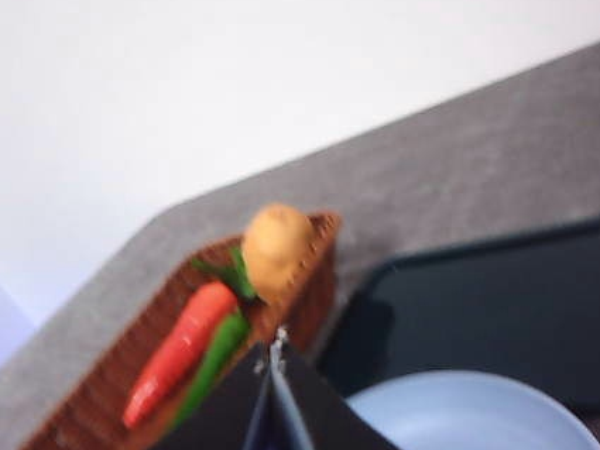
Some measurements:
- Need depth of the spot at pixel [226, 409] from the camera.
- 9.8 cm
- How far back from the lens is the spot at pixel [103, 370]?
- 52.0 cm
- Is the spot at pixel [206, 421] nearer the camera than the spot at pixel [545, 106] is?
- yes
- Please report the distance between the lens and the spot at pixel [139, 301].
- 79.7 cm
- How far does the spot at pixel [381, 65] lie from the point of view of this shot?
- 79.5 cm
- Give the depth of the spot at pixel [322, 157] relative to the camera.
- 87.9 cm
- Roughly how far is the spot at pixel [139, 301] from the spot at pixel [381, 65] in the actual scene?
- 42.3 cm
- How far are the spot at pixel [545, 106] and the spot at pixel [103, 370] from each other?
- 47.6 cm
